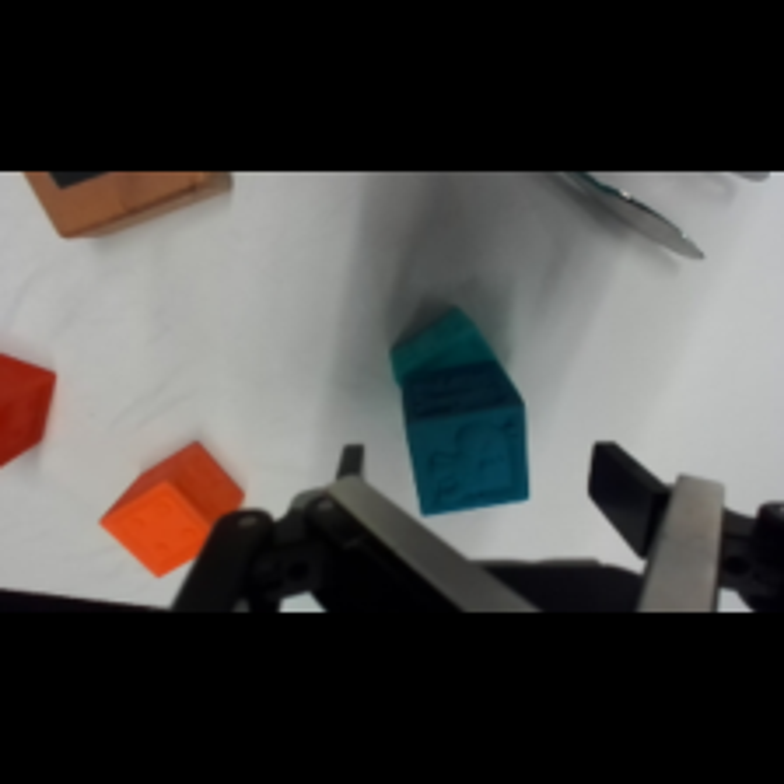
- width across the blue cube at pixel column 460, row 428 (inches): 2.0
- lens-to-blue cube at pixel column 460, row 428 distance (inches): 7.6
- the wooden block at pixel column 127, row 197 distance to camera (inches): 8.5
